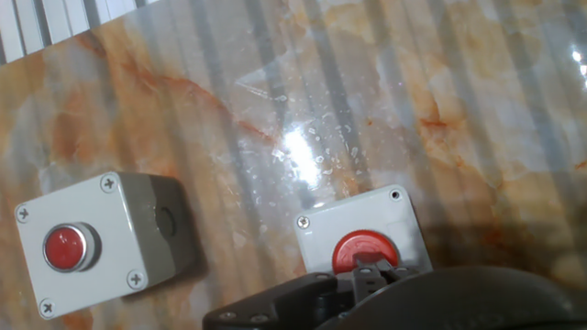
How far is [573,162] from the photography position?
299 millimetres

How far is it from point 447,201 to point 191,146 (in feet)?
0.67

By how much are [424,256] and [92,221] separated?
19.9cm

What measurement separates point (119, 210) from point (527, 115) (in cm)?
28.8

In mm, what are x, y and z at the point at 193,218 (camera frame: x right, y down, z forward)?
(-85, 42, 333)

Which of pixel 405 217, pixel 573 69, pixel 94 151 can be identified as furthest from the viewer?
pixel 94 151

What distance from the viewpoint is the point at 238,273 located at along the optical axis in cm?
32.6

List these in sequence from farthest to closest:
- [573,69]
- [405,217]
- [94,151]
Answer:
[94,151], [573,69], [405,217]

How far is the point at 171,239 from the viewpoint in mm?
291

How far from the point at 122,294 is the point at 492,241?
25.4 cm

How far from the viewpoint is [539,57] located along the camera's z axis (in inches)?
12.04

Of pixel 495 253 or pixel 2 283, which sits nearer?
pixel 495 253

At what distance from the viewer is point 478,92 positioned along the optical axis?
0.31m

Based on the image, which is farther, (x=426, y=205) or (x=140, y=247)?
(x=426, y=205)

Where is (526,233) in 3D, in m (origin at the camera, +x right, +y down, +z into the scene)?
(0.164, 0.048, 0.301)

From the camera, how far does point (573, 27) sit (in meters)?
0.30

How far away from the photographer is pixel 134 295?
335 millimetres

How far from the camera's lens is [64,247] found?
24.1 cm

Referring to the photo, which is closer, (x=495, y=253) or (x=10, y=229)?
(x=495, y=253)

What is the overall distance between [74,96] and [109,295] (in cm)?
18.8

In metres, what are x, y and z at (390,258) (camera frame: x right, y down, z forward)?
(0.048, 0.049, 0.220)

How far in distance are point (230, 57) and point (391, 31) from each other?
0.422ft

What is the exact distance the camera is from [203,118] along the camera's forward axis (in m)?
0.34
